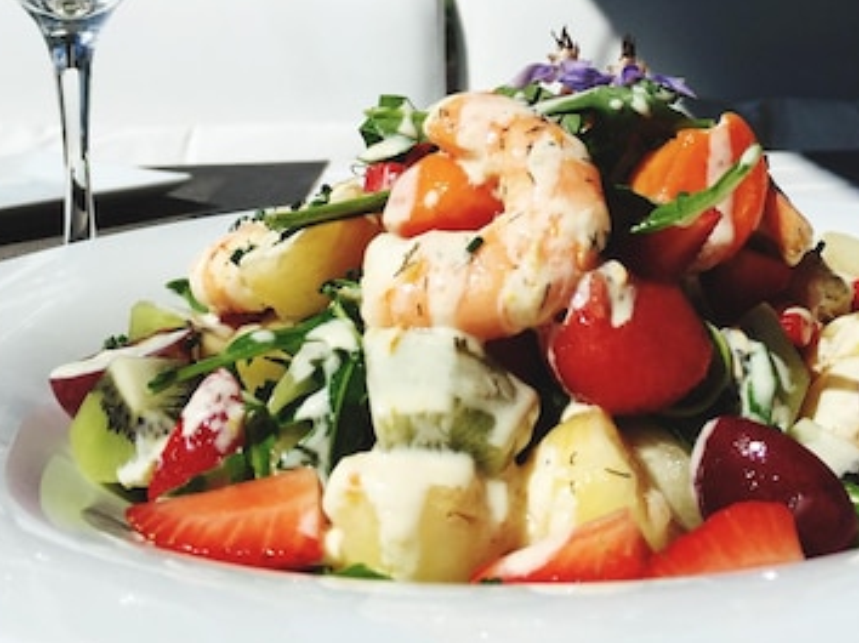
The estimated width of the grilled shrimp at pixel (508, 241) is 4 cm.
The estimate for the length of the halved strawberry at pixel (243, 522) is 4 cm.
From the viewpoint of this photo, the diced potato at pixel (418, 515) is 38 cm away.
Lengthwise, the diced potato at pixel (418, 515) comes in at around 4 cm.
